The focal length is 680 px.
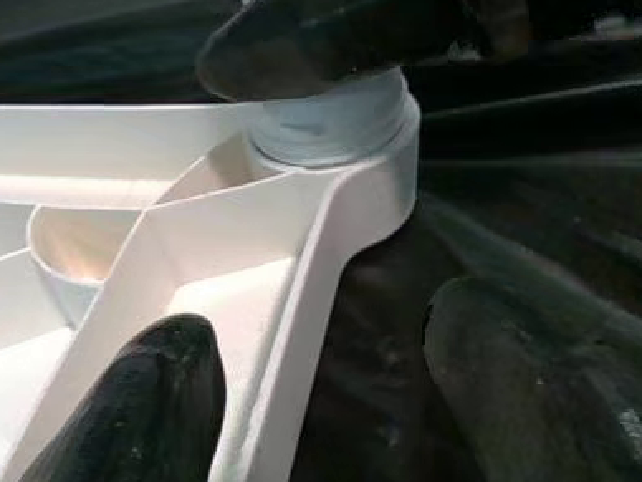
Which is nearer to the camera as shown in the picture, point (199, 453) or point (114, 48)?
point (199, 453)

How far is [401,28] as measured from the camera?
0.129m

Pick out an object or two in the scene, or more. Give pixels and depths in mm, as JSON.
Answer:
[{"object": "collar", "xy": [336, 130], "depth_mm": 165}]

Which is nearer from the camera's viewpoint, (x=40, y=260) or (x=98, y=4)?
(x=40, y=260)

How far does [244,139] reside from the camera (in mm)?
190

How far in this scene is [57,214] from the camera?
18.9 centimetres

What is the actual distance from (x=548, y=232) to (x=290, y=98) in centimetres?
8.3

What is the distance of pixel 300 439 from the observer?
0.520 ft

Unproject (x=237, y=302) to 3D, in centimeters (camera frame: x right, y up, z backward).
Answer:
(-2.1, -1.5, -16.6)

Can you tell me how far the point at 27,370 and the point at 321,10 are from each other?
0.410 feet

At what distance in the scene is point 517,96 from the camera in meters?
0.220

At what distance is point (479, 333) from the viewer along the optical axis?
88mm

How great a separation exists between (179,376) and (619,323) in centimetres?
12.6

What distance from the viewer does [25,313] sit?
0.602 feet

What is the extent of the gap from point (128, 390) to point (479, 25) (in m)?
0.099

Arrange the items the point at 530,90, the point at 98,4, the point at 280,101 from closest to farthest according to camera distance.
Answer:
1. the point at 280,101
2. the point at 530,90
3. the point at 98,4

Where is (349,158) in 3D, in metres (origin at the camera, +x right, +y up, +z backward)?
(0.007, 0.021, -0.170)

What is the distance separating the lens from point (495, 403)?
0.084 meters
